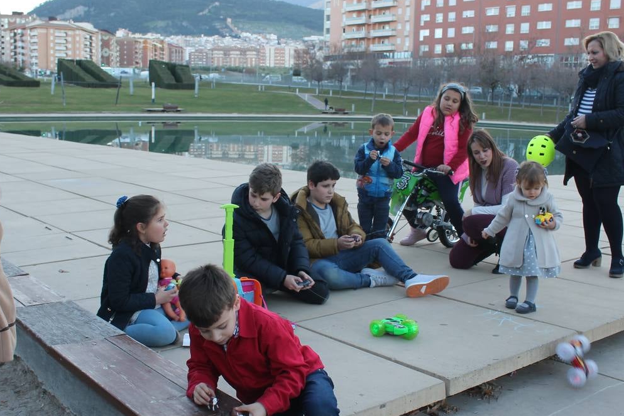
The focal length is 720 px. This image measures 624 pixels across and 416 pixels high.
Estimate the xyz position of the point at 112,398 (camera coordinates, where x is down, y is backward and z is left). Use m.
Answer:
(0.85, -3.18, 0.89)

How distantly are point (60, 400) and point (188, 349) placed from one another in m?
0.75

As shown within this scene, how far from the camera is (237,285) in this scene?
4209mm

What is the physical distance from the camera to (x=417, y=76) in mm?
68413

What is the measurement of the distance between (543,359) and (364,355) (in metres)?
1.12

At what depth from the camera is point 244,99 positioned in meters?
64.0

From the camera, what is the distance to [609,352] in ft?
15.7

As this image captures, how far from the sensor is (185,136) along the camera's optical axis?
27.6 metres

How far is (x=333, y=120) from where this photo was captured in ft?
146

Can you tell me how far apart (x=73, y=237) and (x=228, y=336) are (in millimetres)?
4855

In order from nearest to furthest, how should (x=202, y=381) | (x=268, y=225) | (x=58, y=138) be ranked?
1. (x=202, y=381)
2. (x=268, y=225)
3. (x=58, y=138)

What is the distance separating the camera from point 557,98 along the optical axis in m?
64.1

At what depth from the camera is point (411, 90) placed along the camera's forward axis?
77205mm

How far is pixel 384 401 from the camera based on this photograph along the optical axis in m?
3.41

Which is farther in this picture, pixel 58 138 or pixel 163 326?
pixel 58 138

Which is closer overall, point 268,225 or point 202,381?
point 202,381

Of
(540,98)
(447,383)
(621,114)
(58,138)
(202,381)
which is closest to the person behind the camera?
(202,381)

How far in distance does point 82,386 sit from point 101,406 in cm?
23

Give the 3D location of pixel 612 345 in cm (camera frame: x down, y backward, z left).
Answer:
(92, -491, -201)

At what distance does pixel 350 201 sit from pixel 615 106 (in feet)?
15.0

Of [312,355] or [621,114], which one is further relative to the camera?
[621,114]

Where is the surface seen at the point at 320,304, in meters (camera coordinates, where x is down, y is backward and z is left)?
(0.69, -5.19, -0.06)

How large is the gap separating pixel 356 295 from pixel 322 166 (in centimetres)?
100
